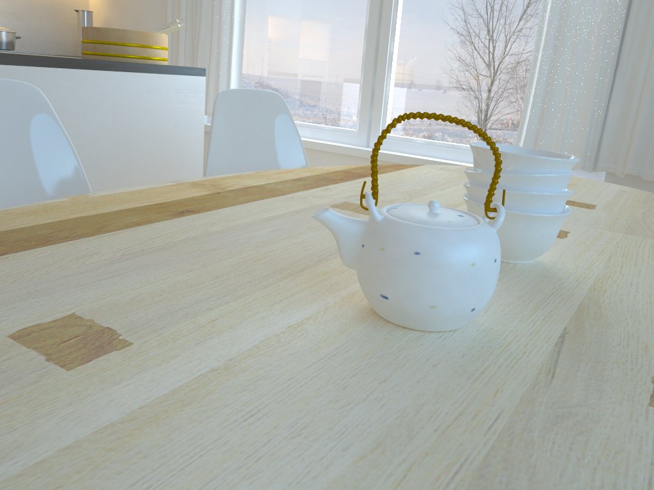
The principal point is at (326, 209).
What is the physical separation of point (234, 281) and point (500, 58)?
2752 mm

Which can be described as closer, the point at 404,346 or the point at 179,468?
the point at 179,468

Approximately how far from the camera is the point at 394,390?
0.45m

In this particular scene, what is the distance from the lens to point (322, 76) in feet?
12.0

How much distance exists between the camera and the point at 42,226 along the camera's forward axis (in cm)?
79

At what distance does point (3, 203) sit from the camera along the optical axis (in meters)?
1.27

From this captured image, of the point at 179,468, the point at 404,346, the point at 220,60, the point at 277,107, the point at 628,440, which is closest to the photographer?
the point at 179,468

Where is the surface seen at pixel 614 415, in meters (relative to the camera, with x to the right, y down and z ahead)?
(0.22, 0.16, 0.44)

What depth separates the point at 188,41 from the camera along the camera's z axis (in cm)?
403

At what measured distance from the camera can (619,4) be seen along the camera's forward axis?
2.52 m

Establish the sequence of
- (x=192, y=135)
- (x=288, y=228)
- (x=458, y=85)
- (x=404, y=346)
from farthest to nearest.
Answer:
(x=458, y=85) → (x=192, y=135) → (x=288, y=228) → (x=404, y=346)

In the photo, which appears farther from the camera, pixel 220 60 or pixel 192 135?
pixel 220 60

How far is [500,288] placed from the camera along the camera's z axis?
699mm

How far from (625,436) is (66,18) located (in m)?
5.04

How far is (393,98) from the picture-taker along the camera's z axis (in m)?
3.42

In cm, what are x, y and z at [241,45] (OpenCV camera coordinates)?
(-58, -111, 384)

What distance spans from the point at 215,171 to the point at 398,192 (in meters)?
0.73

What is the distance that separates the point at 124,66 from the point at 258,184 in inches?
55.7

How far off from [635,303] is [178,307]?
1.76 ft

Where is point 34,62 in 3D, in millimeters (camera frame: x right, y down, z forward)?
(-1043, -523, 2017)

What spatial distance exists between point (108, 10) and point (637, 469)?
4.97m

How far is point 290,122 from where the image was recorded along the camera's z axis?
1943 millimetres

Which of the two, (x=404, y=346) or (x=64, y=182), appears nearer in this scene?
(x=404, y=346)
